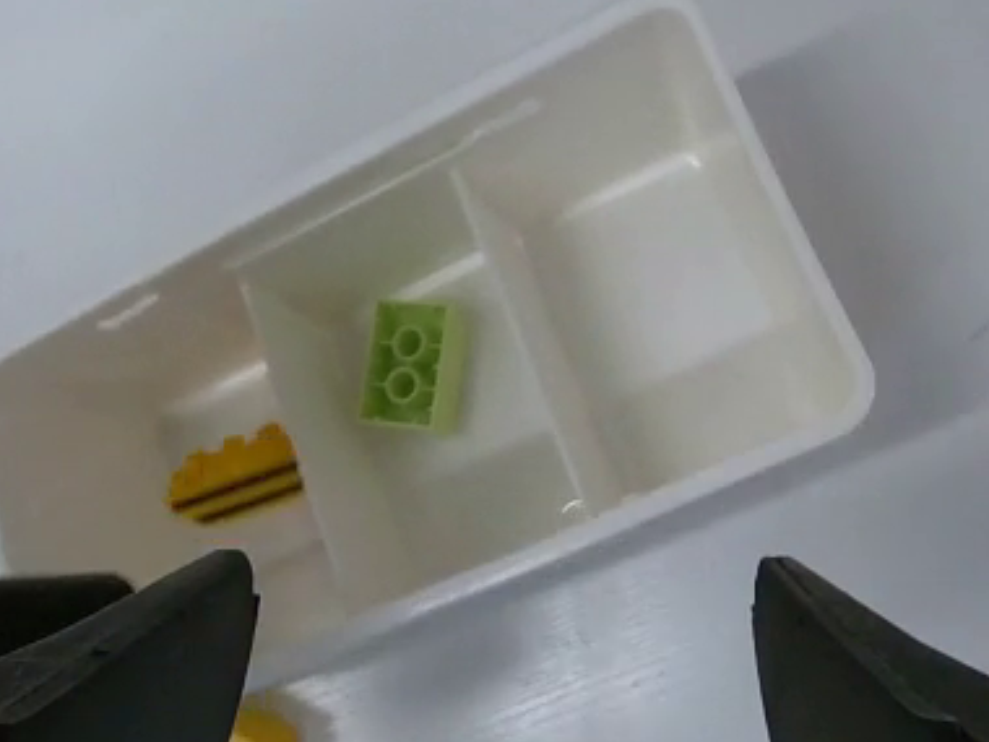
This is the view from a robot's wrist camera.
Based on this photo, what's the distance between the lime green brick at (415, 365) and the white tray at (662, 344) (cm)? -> around 9.2 centimetres
